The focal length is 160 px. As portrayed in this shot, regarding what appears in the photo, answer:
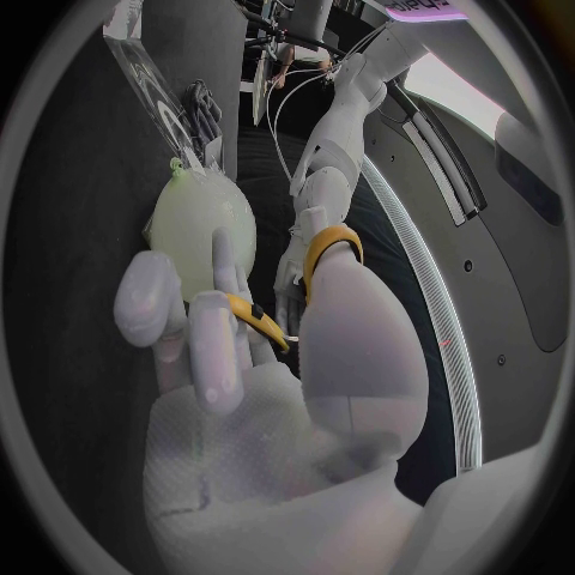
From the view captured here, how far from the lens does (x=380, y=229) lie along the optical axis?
4.671ft

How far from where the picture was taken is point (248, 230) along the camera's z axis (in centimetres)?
20.5

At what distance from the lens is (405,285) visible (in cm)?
115.1

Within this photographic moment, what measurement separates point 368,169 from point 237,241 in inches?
100.25

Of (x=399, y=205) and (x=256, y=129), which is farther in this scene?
(x=256, y=129)

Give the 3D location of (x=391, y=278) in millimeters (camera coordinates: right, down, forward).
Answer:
(880, -54, 1143)

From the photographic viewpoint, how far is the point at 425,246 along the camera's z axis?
1.13 metres

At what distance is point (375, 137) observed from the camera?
1744 millimetres

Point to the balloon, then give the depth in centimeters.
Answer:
[201, 222], 15.6 centimeters

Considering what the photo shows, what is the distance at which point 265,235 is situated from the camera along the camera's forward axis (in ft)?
3.30

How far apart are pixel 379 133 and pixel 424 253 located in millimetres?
1594

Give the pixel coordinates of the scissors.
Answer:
[325,246]

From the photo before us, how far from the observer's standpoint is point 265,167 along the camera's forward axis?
145.2 cm

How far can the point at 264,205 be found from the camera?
3.755 feet

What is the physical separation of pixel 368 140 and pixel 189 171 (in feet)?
9.32

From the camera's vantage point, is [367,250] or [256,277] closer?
[256,277]

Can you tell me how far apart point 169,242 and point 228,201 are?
0.08 metres

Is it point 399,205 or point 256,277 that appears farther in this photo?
point 399,205

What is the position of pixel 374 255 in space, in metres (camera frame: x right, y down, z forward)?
(0.761, -0.207, 1.211)
